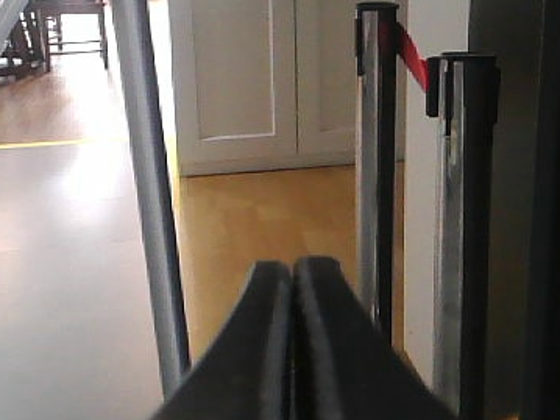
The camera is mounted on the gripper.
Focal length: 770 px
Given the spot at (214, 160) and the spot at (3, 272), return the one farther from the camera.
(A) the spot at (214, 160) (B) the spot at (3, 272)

(A)

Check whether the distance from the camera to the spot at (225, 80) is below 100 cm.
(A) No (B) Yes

(A)

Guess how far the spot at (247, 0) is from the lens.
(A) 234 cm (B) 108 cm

(A)

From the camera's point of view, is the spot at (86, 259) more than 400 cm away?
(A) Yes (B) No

(B)

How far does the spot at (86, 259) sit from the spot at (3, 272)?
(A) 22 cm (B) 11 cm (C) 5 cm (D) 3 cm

(A)

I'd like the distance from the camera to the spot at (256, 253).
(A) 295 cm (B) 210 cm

(B)

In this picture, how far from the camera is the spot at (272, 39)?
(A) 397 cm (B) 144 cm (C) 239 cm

(C)

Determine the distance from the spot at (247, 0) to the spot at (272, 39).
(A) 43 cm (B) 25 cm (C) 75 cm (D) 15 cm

(D)

